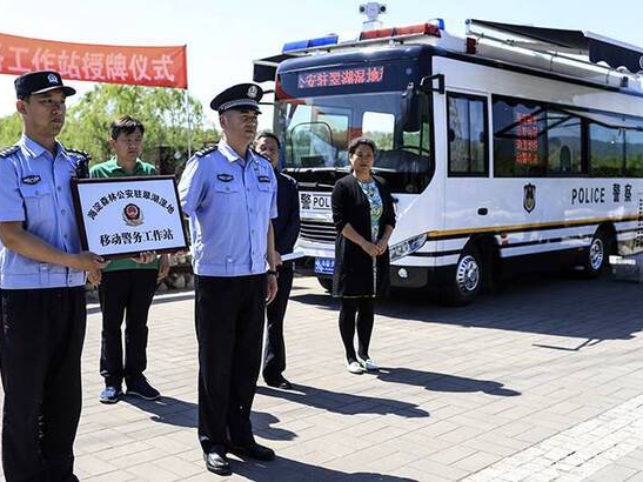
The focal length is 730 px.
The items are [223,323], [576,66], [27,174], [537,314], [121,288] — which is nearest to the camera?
[27,174]

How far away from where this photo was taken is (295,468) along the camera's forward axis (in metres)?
3.98

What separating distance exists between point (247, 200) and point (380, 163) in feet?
15.6

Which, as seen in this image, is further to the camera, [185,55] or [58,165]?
[185,55]

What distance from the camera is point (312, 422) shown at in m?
4.77

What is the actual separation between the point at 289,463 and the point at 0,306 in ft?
5.85

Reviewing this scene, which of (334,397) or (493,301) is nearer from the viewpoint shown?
(334,397)

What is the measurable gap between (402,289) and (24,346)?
770cm

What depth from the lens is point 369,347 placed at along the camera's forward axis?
275 inches

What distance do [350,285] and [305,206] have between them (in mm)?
3165

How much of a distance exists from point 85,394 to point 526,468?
316cm

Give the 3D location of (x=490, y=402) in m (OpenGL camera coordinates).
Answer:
(1.22, -1.17, -5.27)

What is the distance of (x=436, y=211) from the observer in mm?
8406

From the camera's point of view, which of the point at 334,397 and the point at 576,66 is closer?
the point at 334,397

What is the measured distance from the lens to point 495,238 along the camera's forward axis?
9474mm

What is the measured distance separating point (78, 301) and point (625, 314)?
293 inches

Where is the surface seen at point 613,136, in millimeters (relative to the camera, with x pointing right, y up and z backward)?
(4908, 1752, -12322)

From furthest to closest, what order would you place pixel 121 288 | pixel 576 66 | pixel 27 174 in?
pixel 576 66 → pixel 121 288 → pixel 27 174

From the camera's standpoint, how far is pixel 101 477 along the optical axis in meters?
3.80

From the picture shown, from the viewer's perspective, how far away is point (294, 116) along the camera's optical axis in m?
9.35

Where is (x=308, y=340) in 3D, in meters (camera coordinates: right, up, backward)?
(-0.13, -1.00, -7.27)

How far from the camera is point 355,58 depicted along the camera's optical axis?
8761mm

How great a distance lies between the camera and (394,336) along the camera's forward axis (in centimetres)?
753
